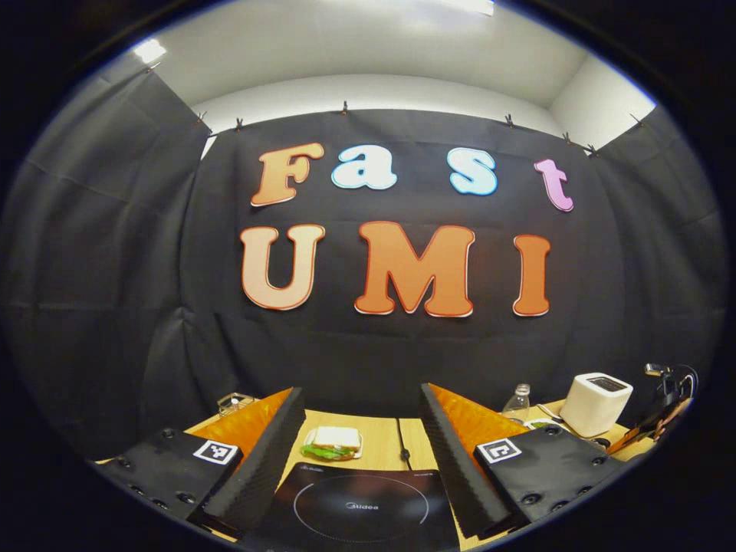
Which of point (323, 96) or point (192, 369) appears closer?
point (192, 369)

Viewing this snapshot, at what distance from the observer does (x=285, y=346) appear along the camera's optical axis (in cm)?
76.9

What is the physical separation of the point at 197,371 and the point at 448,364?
0.905 metres

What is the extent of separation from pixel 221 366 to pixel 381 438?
2.194 feet

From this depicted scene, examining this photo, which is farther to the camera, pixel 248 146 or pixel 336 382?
pixel 248 146

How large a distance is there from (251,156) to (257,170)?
122mm

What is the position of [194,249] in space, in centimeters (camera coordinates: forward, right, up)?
(77.6, -67.3, 12.0)

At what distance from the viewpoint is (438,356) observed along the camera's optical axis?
700mm

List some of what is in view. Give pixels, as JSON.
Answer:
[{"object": "induction cooktop", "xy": [356, 502]}]

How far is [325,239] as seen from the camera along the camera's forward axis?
0.787m

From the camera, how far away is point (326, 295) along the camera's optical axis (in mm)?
768

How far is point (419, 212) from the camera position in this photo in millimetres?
761

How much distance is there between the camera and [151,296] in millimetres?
586

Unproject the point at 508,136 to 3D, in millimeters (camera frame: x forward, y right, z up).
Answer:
(783, 637, 704)

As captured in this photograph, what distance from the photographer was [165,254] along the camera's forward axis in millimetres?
678

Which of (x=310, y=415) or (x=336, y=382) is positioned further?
(x=336, y=382)

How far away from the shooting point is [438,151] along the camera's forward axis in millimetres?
797

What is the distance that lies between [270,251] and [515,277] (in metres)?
0.834
